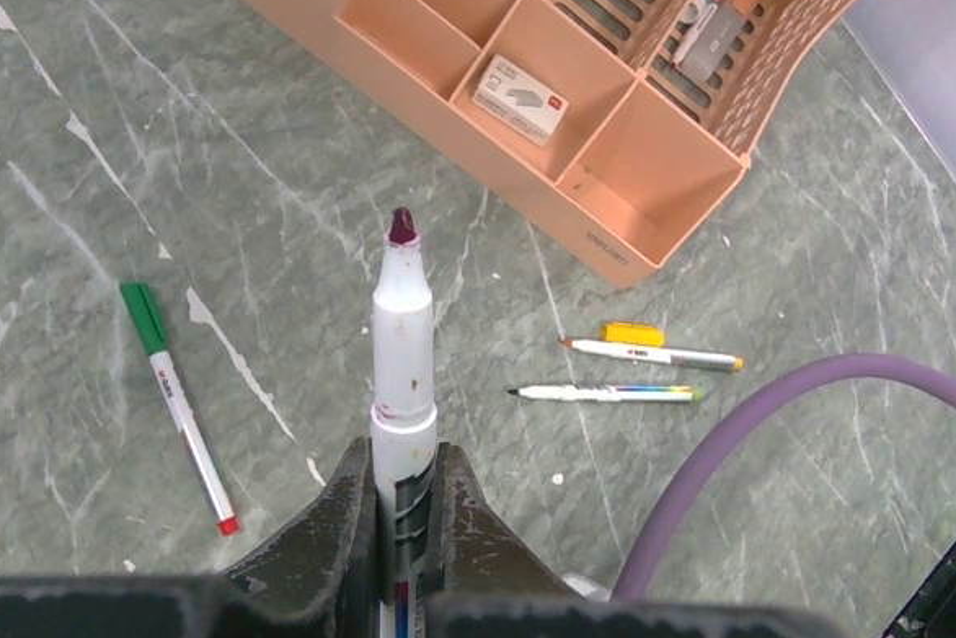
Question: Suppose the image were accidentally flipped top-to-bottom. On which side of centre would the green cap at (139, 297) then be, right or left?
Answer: left

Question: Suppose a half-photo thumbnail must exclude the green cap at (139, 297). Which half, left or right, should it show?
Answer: right

